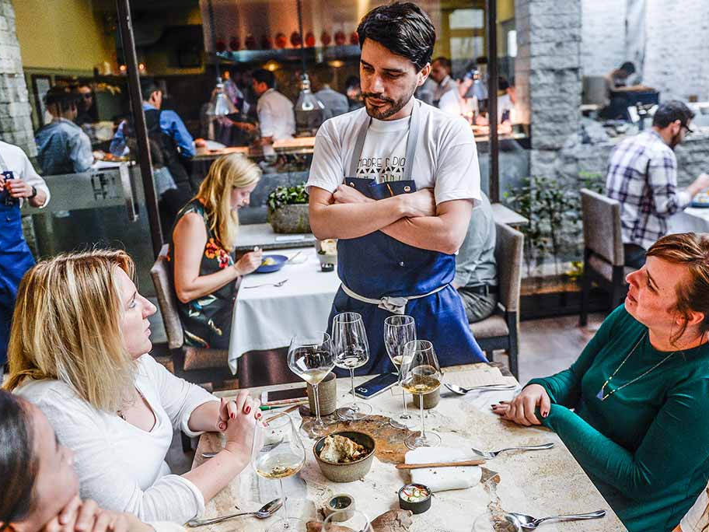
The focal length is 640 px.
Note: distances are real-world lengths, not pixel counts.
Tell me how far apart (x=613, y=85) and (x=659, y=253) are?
569 centimetres

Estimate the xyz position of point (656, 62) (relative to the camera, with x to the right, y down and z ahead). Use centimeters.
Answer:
(384, -258, 803)

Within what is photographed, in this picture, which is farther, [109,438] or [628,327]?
[628,327]

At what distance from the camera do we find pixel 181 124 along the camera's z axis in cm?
489

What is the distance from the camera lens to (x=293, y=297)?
3.06 meters

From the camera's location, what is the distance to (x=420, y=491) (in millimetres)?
1338

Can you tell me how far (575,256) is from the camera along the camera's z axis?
5286 mm

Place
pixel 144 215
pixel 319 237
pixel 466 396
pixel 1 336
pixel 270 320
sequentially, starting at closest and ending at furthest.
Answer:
pixel 466 396 < pixel 319 237 < pixel 270 320 < pixel 1 336 < pixel 144 215

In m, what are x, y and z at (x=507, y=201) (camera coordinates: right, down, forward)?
(1.22, -0.51, 5.10)

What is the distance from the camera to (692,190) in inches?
170

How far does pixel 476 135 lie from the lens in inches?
198

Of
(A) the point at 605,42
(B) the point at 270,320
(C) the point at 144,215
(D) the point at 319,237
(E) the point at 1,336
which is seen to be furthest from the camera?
(A) the point at 605,42

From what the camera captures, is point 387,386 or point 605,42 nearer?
point 387,386

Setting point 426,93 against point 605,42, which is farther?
point 605,42

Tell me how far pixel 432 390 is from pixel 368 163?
88cm

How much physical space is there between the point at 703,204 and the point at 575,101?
1.31m

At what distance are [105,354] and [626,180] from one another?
12.4 feet

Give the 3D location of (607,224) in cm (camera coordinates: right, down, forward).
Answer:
(167, -27, 418)

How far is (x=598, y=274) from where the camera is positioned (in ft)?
14.6

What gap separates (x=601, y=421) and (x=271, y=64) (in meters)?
4.89

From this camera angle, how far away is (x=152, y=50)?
465 cm

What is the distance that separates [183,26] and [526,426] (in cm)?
422

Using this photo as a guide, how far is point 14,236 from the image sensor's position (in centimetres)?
372
